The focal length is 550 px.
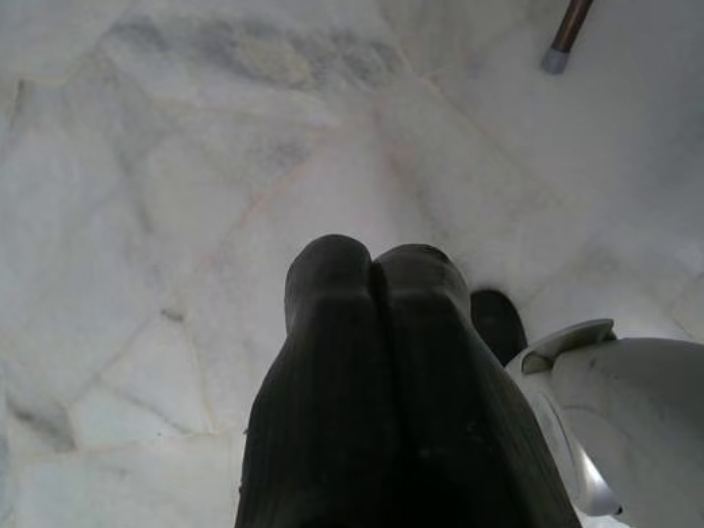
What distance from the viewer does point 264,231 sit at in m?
0.673

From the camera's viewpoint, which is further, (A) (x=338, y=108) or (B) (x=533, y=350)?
(A) (x=338, y=108)

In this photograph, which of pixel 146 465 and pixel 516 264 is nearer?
pixel 516 264

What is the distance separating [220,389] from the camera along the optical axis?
27.09 inches

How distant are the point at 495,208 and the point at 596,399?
39.3cm

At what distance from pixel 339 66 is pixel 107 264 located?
382mm

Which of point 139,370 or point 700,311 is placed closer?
point 700,311

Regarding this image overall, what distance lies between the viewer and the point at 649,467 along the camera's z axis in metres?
0.217

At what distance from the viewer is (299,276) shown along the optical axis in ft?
0.299

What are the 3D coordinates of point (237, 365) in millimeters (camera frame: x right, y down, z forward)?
(-140, 123, 684)

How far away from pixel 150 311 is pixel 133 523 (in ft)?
0.888

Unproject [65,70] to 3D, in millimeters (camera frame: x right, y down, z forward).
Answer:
(-373, -252, 704)

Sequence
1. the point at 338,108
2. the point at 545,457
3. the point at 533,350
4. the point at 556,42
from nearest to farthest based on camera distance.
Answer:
the point at 545,457
the point at 533,350
the point at 556,42
the point at 338,108

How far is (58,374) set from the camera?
2.357ft

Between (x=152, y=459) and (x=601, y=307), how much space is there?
0.569 meters

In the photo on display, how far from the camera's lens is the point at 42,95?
0.711 metres

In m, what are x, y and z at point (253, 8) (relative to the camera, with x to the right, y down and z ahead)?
(-0.120, -0.312, 0.665)

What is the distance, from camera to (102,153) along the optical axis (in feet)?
2.292

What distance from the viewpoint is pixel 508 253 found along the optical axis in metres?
0.642

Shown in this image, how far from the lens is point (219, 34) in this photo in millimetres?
672

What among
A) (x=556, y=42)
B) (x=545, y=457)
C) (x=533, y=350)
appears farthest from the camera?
(x=556, y=42)

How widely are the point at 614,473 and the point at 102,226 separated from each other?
64.2 cm

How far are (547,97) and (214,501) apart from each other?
0.622 meters
